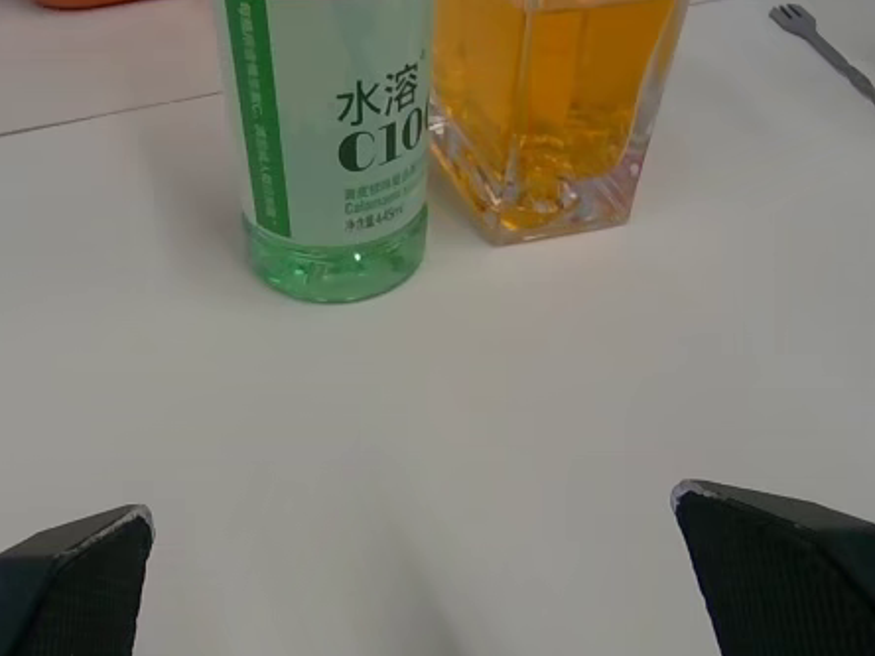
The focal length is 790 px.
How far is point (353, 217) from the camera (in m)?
0.227
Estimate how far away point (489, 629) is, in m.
0.175
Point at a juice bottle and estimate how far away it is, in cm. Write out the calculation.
Pixel: (326, 134)
Endpoints: (239, 139), (426, 139)
Size in the image = 426 − 239 = 187 px
Real size ≈ 5.3 cm
Distance = focal length × real size / size in the image = 790 × 5.3 / 187 = 22.4 cm
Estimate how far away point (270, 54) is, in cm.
19.4
